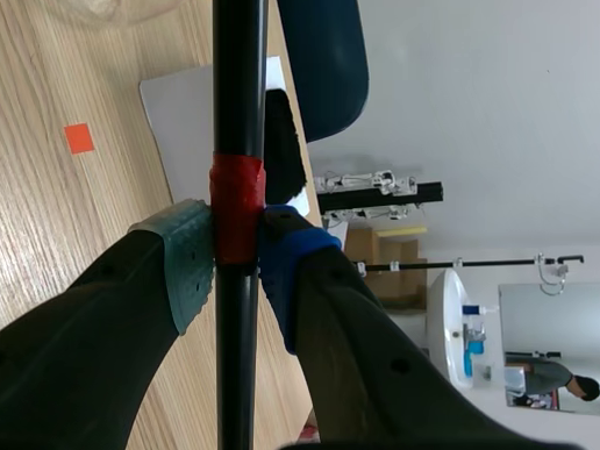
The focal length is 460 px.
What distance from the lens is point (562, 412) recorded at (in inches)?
90.17

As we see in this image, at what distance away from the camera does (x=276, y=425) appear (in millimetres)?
543

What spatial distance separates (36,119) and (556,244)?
2805 mm

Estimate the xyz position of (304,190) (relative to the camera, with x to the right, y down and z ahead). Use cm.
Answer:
(0.4, -3.3, 43.1)

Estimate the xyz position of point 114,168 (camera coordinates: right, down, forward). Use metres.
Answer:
(-0.138, -0.042, 0.330)

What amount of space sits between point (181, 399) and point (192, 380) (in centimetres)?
1.9

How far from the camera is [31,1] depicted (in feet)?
0.892

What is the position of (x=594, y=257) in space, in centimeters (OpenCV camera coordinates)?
(157.8, 17.3, 249.6)

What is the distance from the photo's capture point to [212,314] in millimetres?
433

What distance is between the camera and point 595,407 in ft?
7.403

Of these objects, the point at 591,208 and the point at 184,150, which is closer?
the point at 184,150

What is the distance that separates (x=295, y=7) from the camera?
66.5 centimetres

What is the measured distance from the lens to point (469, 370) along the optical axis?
2.414 m

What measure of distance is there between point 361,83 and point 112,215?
19.97 inches

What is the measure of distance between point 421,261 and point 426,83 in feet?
4.244

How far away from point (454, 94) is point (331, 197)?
0.717m

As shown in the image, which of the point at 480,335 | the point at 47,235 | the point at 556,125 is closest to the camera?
the point at 47,235

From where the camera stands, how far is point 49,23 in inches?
11.13

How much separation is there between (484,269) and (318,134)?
7.349ft

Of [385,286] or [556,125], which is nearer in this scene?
[556,125]

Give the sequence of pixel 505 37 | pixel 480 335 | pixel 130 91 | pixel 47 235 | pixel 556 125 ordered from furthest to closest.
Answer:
pixel 480 335, pixel 556 125, pixel 505 37, pixel 130 91, pixel 47 235

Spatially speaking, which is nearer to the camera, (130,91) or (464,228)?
(130,91)

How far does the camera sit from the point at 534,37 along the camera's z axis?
1.423 meters
